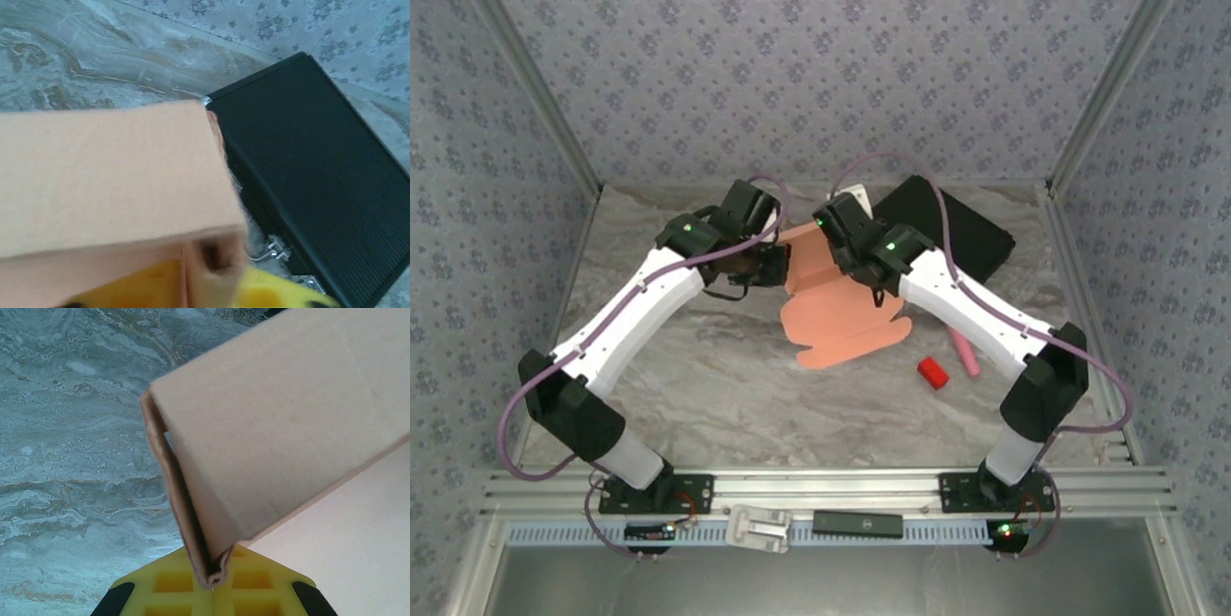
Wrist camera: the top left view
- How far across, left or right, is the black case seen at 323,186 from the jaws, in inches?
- 6.1 in to the right
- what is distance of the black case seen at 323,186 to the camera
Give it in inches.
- 13.2 in
